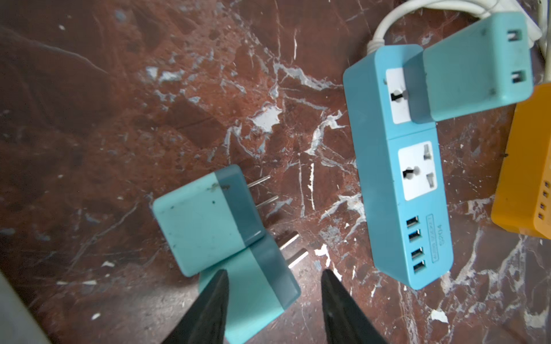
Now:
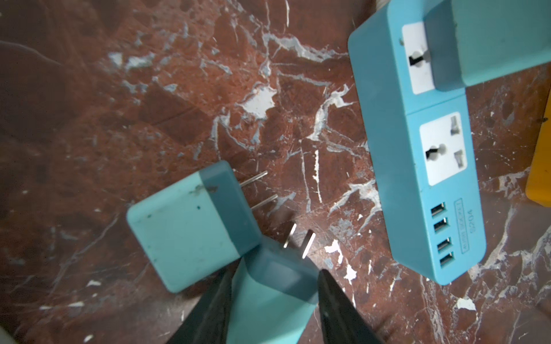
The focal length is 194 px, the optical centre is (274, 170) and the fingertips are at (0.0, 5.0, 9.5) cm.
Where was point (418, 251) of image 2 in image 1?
[395, 258]
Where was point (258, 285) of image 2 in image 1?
[258, 274]
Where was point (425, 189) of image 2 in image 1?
[402, 203]
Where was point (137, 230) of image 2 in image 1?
[160, 219]
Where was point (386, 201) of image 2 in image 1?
[369, 213]
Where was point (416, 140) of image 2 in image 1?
[395, 161]
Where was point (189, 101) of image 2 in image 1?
[208, 112]
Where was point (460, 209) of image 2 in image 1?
[431, 223]
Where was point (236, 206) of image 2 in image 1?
[244, 203]
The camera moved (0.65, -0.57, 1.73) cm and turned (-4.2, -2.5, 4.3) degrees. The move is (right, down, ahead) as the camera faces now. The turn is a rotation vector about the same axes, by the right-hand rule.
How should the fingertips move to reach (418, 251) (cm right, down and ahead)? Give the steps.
In image 1: (395, 258)
Lens distortion: small
Corrected for the turn = (395, 258) rotated by (4.2, 2.5, -4.3) degrees = (409, 234)
Shift in y = 234 - 251 = -17 px
Pixels from centre = 234 - 170 = 64 px
Depth = (focal length * move down - pixels from centre * move ahead) / shift = (194 * (-0.57) - 64 * 1.73) / (-17) = (-110.58 - 110.72) / (-17) = -221.3 / (-17) = 13.0 cm
Right of the camera ≈ 9.7 cm
Down from the camera ≈ 5.1 cm
Offset = (right, down, depth) - fingertips = (9.7, 5.1, 13.0) - (0.0, 5.0, 9.5) = (9.7, 0.1, 3.5) cm
Would closing now pinch that exact spot? no
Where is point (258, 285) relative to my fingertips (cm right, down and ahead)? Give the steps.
In image 1: (258, 274)
Lens distortion: small
Corrected for the turn = (258, 274) rotated by (4.2, 2.5, -4.3) degrees = (274, 257)
Shift in y = 257 - 285 = -28 px
Pixels from centre = 257 - 170 = 87 px
Depth = (focal length * move down - pixels from centre * move ahead) / shift = (194 * (-0.57) - 87 * 1.73) / (-28) = (-110.58 - 150.51) / (-28) = -261.09 / (-28) = 9.3 cm
Right of the camera ≈ -0.8 cm
Down from the camera ≈ 5.2 cm
Offset = (right, down, depth) - fingertips = (-0.8, 5.2, 9.3) - (0.0, 5.0, 9.5) = (-0.8, 0.2, -0.2) cm
Would closing now pinch that exact spot? yes
